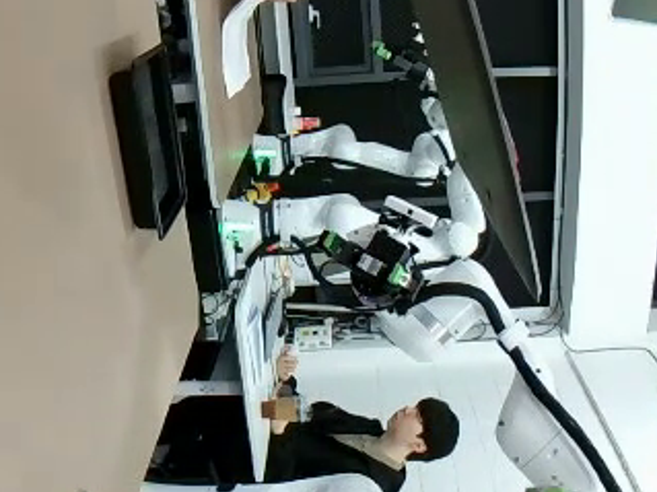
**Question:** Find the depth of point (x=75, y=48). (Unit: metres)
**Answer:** 0.607 metres

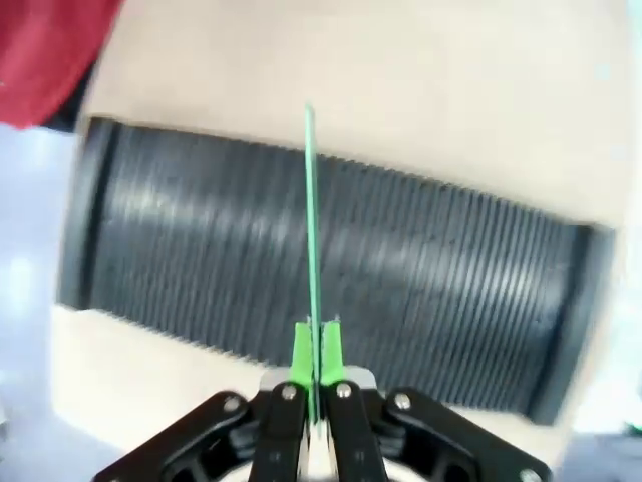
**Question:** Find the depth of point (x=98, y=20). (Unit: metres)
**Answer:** 0.356 metres

